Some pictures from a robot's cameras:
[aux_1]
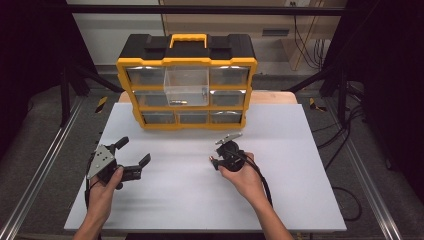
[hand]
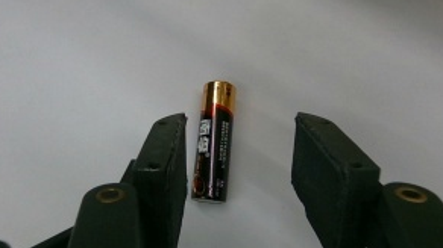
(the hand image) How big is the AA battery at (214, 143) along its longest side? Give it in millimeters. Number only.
48

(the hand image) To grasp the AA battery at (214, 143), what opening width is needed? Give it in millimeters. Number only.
13

